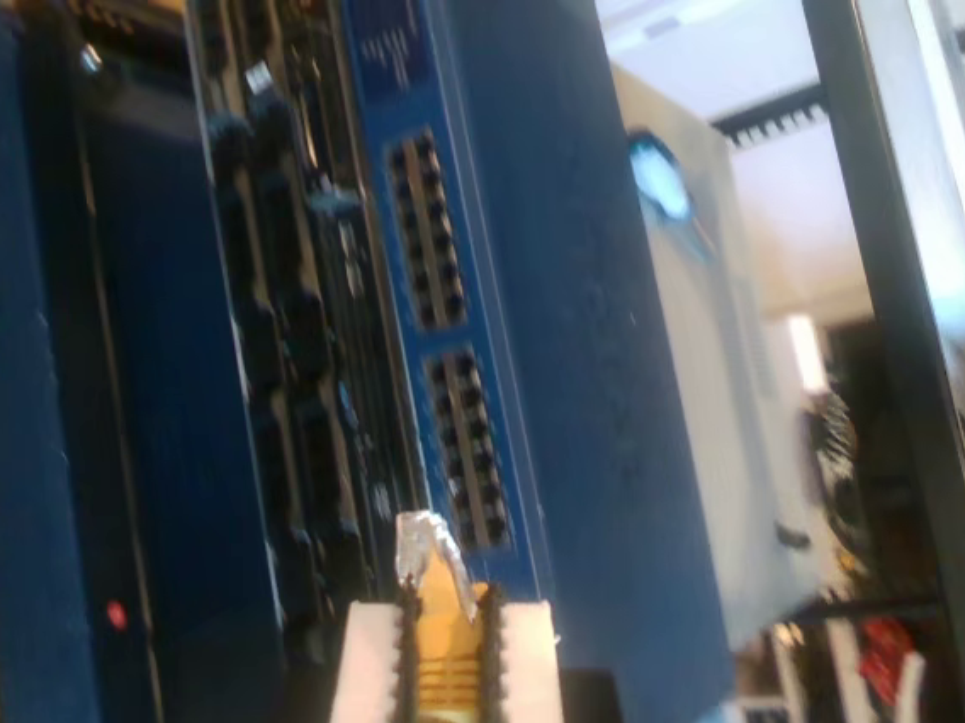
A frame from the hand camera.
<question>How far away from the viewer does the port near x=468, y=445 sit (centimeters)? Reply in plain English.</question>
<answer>I'd say 43.9 centimetres.</answer>
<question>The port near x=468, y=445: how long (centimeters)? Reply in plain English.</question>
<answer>close to 8.4 centimetres</answer>
